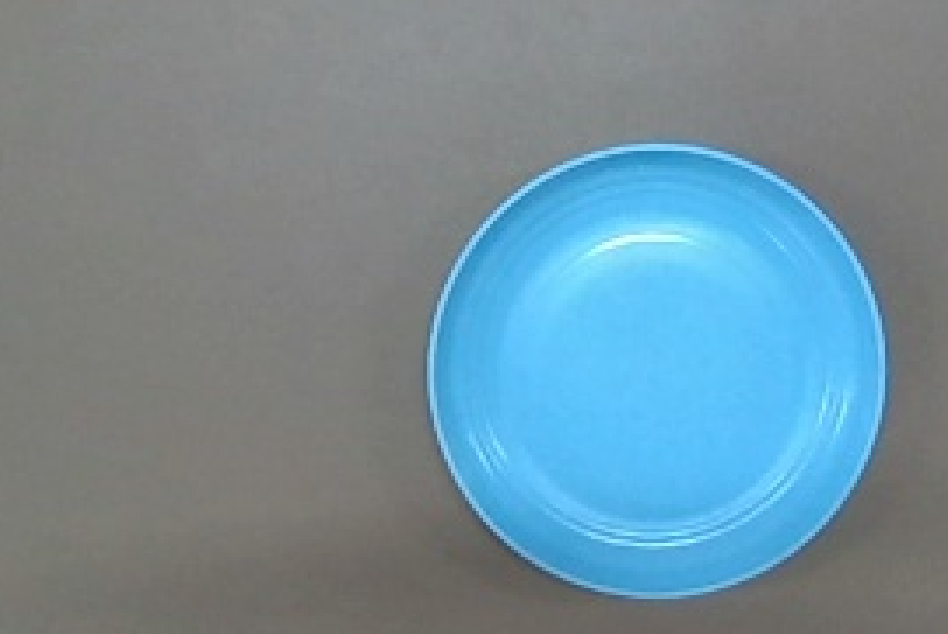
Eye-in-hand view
Operator: Could a parallel gripper set to 30 cm close around the blue plate?
[1] No
[2] Yes
Robot: [2] Yes
Operator: Please tell me the depth of the blue plate as seen from the camera.
[1] 86.7 cm
[2] 60.6 cm
Robot: [2] 60.6 cm
